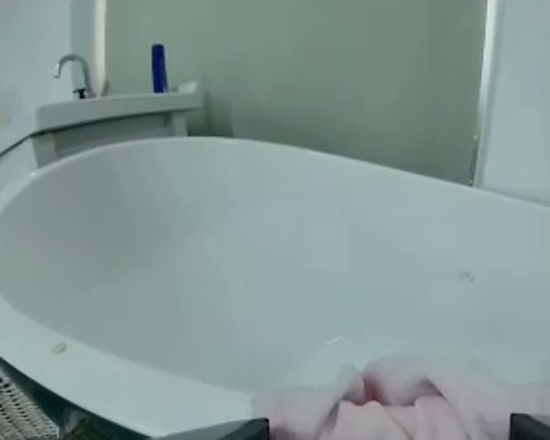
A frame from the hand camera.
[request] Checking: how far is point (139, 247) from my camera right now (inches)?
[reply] I'd say 24.0 inches.
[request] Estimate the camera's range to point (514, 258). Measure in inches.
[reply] Estimated at 20.3 inches.
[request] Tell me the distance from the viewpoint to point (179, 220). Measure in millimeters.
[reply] I'd estimate 690 millimeters.
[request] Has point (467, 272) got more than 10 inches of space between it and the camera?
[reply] Yes
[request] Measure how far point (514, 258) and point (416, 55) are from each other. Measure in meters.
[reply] It's about 0.615 meters.
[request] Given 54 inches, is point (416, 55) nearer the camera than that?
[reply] Yes
